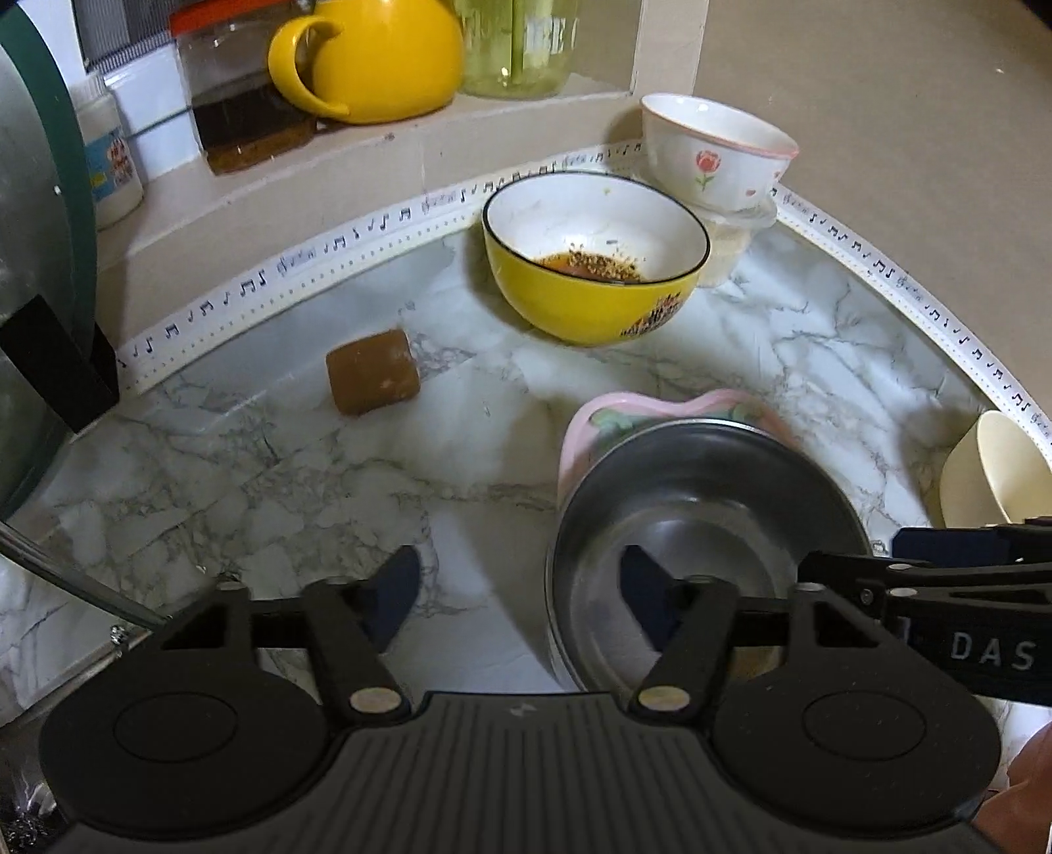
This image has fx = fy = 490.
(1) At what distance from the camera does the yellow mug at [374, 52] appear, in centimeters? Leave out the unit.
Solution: 18.7
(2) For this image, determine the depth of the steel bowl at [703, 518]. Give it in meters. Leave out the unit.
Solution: 0.183
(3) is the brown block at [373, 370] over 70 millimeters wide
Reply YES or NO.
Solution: NO
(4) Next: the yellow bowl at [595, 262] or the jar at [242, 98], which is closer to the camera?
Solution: jar
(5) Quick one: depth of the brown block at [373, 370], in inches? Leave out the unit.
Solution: 10.3
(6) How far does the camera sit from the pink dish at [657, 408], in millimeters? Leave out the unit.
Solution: 183
